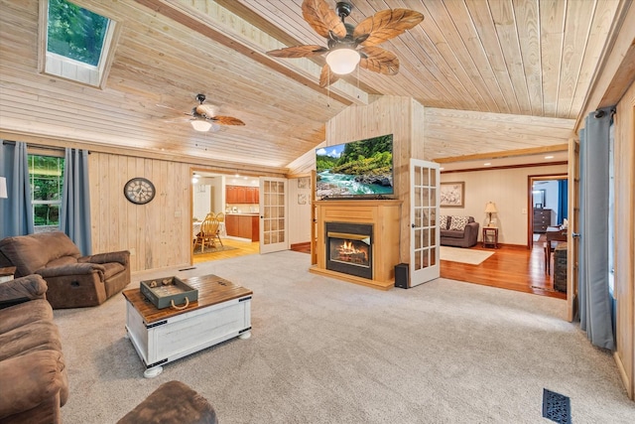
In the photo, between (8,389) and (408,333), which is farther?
(408,333)

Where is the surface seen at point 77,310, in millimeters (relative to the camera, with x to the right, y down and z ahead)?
(-2755, 1129, 3150)

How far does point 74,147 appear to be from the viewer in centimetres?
409

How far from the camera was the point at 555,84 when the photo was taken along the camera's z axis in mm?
2668

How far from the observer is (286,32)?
2.69 meters

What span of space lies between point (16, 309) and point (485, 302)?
4.46 metres

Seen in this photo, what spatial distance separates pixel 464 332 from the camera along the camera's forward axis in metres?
2.59

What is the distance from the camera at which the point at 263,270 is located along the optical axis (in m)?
5.03

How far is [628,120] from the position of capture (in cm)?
176

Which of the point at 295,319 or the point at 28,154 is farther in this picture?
the point at 28,154

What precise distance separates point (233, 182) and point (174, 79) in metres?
6.60

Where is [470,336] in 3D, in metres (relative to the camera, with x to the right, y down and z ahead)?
(1.40, 1.14, 2.51)

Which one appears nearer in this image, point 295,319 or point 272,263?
point 295,319

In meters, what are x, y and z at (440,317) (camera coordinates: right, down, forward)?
(1.31, 1.13, 2.93)

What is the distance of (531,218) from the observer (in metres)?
6.89

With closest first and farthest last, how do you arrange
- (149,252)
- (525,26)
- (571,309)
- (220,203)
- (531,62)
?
(525,26) < (531,62) < (571,309) < (149,252) < (220,203)

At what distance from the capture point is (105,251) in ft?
14.7

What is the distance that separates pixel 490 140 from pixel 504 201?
3.71 m

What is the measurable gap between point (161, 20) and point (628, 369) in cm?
466

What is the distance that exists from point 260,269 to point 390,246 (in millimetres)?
2442

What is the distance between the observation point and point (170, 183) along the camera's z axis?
17.1 ft

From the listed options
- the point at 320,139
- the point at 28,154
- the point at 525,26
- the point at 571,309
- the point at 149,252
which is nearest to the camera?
the point at 525,26

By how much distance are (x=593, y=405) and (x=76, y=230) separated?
5858 mm
